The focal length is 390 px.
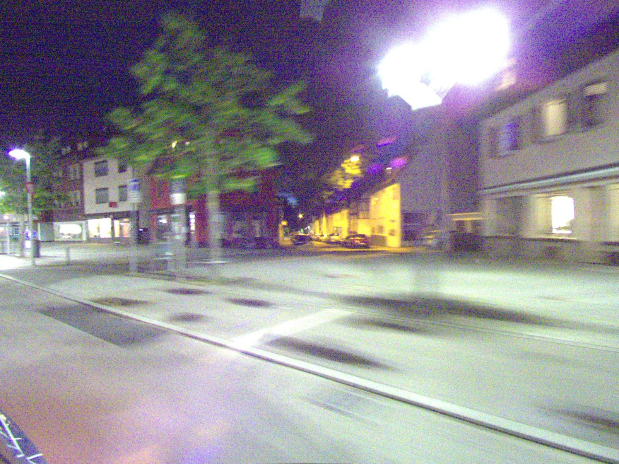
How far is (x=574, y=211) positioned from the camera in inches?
640

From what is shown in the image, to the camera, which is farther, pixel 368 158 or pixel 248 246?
pixel 368 158

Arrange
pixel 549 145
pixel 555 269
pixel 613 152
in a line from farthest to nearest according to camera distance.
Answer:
pixel 549 145 > pixel 613 152 > pixel 555 269

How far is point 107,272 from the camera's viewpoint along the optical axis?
43.6 ft

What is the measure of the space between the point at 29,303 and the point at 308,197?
2539 cm

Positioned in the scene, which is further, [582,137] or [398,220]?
[398,220]

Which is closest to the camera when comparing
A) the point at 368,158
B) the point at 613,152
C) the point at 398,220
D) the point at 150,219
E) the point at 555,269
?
the point at 555,269

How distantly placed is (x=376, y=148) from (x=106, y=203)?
27.8 metres

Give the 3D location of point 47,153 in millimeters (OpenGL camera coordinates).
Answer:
(-16716, 4872, -24593)

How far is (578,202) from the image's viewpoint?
1615cm

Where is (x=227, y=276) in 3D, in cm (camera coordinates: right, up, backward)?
(-230, -121, -1077)

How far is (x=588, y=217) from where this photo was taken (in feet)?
44.5

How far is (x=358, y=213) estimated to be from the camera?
2191 inches

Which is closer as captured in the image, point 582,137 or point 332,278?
point 332,278

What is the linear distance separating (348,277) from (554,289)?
4607 millimetres

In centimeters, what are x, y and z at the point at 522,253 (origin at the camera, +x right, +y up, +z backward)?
(906, -89, -1641)

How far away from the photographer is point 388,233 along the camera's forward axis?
39010 millimetres

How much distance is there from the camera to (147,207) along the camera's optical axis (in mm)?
37632

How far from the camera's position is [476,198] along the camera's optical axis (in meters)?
35.4

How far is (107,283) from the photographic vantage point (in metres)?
10.4

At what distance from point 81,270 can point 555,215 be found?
18790 millimetres

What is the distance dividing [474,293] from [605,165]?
829cm

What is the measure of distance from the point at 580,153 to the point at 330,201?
2667cm
